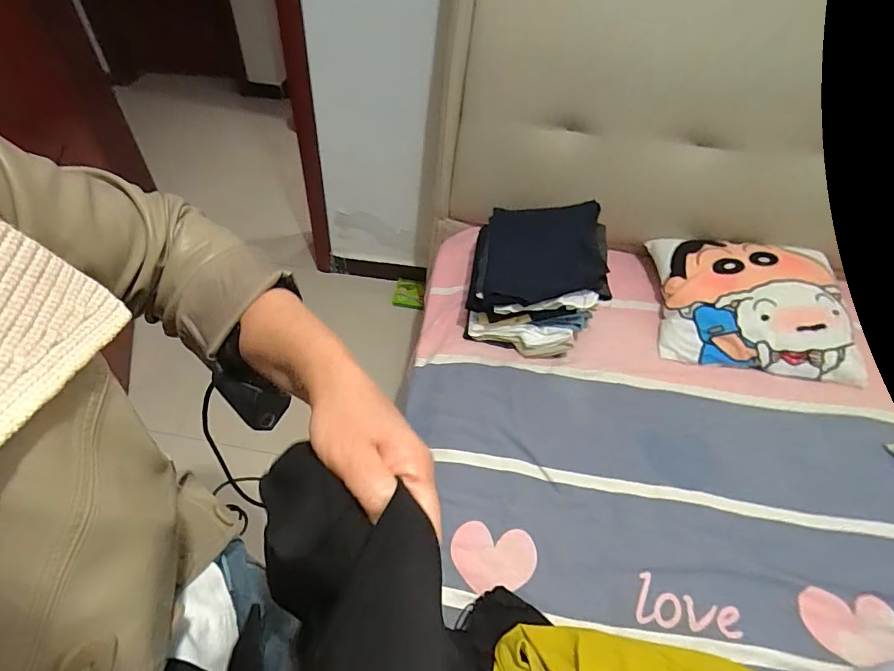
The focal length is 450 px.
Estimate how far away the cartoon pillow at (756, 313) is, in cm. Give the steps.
Edge pixels: (645, 244), (865, 383)
Real size ≈ 62.7 cm
Size in pixels = √((865 - 645)² + (383 - 244)²) = 260 px
Depth = focal length × real size / size in pixels = 450 × 62.7 / 260 = 108.5 cm
